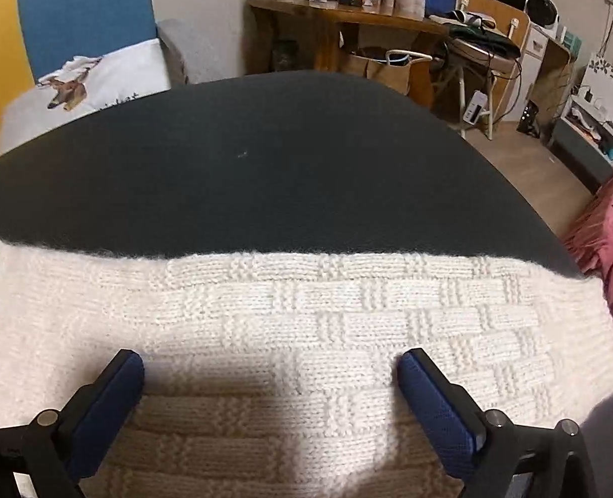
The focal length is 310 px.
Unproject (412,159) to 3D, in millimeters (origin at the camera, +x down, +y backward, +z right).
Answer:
(-66, -211, 79)

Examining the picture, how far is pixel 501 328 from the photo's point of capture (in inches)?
4.90

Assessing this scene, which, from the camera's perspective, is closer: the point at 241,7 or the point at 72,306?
the point at 72,306

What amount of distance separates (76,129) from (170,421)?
11.45 inches

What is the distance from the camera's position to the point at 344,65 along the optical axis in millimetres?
799

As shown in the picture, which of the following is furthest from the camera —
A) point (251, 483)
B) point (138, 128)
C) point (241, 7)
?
point (241, 7)

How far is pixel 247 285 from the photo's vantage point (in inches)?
4.93

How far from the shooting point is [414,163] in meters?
0.207

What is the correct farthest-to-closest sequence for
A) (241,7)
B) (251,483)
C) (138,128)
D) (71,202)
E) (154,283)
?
(241,7), (138,128), (71,202), (154,283), (251,483)

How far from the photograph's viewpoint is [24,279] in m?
0.113

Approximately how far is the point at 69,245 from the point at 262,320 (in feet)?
0.391

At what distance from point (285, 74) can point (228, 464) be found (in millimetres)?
349

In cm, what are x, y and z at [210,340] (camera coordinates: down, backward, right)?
(3.5, -10.9, -3.6)

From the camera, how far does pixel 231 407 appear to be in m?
0.094

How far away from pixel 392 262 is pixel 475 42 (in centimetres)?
135.2

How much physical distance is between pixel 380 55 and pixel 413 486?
1.038 m

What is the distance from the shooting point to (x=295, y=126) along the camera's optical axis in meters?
0.225

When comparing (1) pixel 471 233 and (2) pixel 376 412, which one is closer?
(2) pixel 376 412

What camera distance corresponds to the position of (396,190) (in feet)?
0.603

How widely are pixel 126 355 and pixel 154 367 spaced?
0.013 meters

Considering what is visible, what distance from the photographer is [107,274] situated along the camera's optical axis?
0.123m

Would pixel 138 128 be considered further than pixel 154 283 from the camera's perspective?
Yes

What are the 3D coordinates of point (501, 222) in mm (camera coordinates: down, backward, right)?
(-20, -179, 133)
